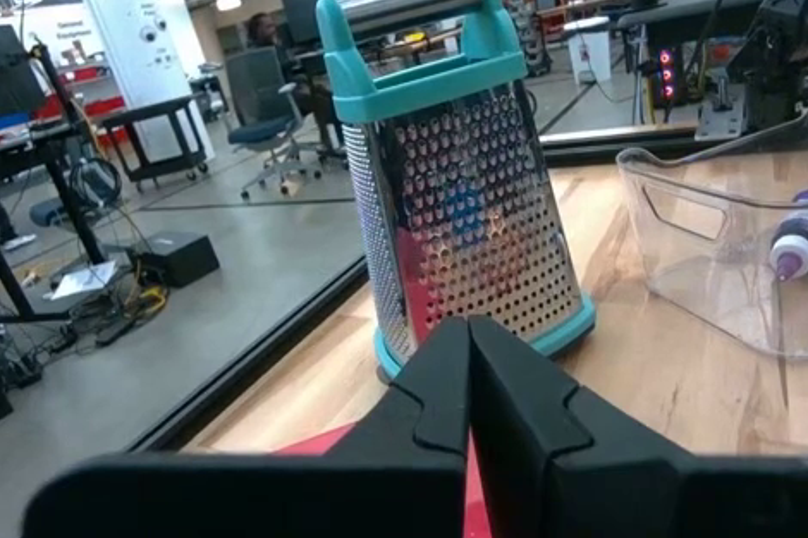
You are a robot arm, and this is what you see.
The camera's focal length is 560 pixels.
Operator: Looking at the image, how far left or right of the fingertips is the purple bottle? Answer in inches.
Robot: right: 9.7
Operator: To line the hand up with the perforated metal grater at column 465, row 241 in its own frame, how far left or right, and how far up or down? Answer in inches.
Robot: right: 0.7; down: 2.4
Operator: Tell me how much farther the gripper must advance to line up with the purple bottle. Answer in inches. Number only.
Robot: 10.0
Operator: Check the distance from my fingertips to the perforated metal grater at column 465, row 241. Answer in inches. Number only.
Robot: 8.9
